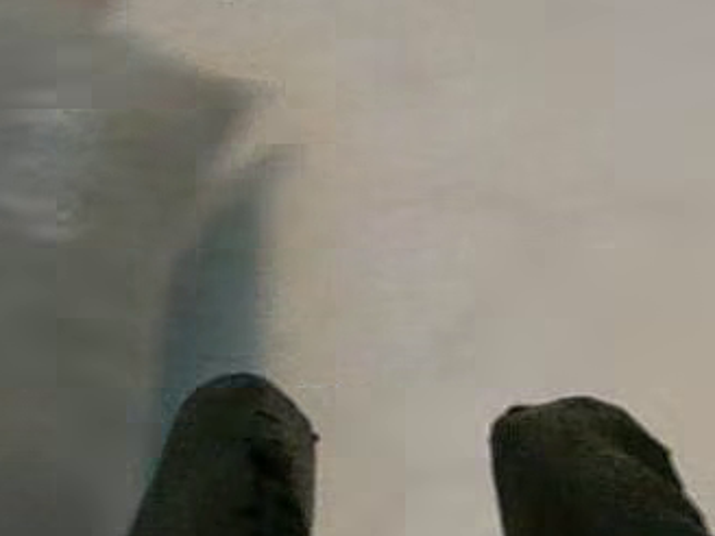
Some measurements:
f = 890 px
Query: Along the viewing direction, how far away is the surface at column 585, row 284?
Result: 27.5 cm
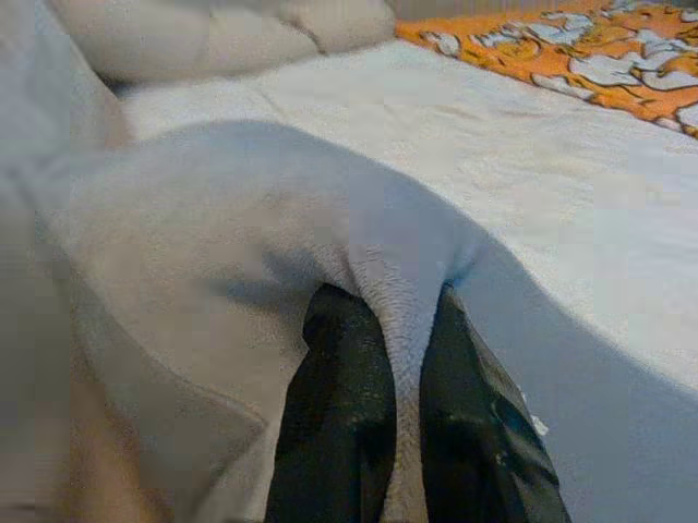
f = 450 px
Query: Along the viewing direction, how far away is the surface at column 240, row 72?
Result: 90.8 cm
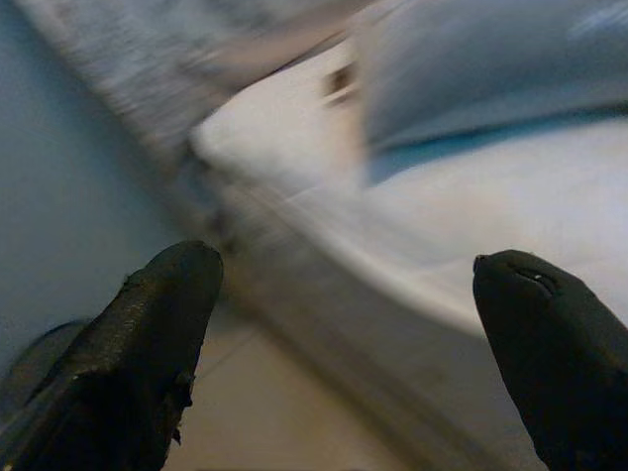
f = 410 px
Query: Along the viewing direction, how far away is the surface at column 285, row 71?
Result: 79.4 cm
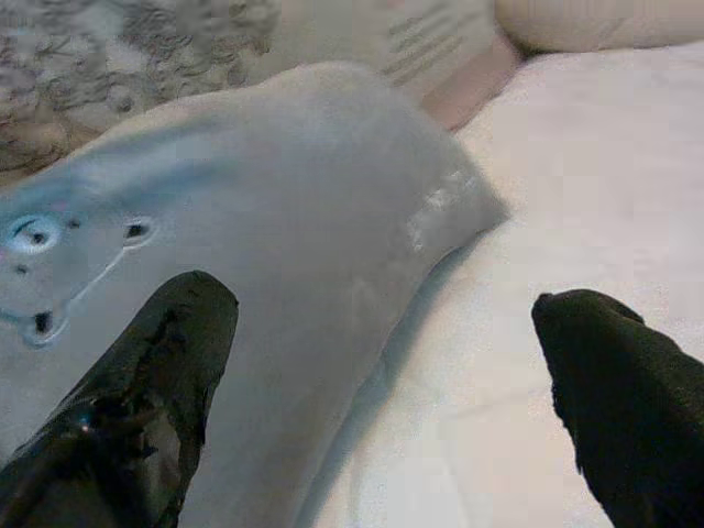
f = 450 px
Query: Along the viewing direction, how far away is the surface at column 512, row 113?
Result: 66.7 cm
